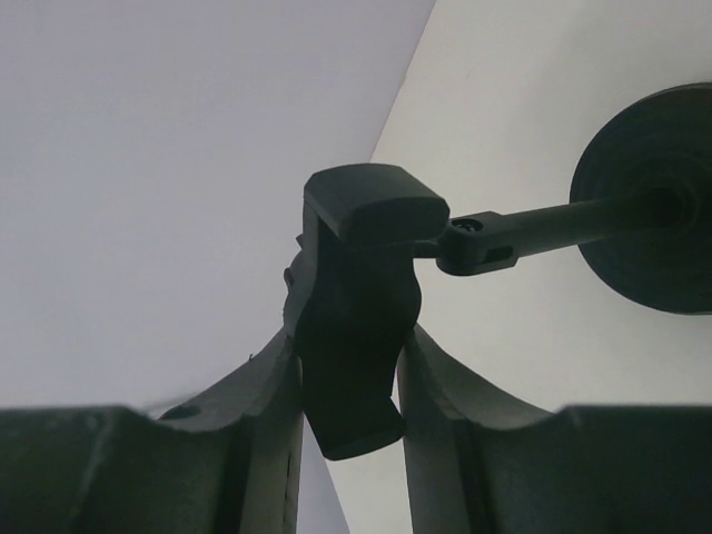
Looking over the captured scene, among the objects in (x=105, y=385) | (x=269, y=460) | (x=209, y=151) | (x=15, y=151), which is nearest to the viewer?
(x=269, y=460)

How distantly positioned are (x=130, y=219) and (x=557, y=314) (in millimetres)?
424

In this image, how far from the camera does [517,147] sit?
329mm

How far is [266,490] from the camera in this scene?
0.08m

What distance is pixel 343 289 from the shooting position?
0.12 meters

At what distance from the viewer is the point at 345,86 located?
16.71 inches

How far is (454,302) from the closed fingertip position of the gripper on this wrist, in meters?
0.29

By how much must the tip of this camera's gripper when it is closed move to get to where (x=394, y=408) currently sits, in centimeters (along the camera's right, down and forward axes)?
(1.2, 2.3, -2.1)

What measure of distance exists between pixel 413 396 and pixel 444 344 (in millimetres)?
358

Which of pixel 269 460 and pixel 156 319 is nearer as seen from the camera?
pixel 269 460

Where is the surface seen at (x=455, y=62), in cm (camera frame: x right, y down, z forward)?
(8.5, -18.2, 37.4)

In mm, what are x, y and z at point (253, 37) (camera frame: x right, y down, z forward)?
(-85, -192, 351)

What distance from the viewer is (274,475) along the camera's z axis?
85 millimetres

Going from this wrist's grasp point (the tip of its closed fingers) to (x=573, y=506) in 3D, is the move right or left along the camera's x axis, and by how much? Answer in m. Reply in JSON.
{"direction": "right", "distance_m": 0.019}

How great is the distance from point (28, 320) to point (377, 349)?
0.58 m

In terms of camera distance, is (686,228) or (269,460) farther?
(686,228)

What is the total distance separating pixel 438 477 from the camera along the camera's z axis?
7.6 cm

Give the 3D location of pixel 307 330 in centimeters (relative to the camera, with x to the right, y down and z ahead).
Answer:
(-1.4, 1.6, 11.9)

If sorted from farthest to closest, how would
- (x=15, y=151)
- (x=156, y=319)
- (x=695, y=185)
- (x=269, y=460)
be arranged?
1. (x=156, y=319)
2. (x=15, y=151)
3. (x=695, y=185)
4. (x=269, y=460)

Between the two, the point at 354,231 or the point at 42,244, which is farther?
the point at 42,244

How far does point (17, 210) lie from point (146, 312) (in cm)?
24.1

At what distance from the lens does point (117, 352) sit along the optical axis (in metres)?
0.67

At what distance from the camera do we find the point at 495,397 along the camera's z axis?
0.254 feet

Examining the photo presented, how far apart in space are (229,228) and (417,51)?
0.29 metres

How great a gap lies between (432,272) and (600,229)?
0.873ft

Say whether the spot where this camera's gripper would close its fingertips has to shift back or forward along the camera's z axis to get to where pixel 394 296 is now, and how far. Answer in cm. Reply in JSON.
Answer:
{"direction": "back", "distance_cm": 2.9}

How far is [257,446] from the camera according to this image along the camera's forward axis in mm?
72
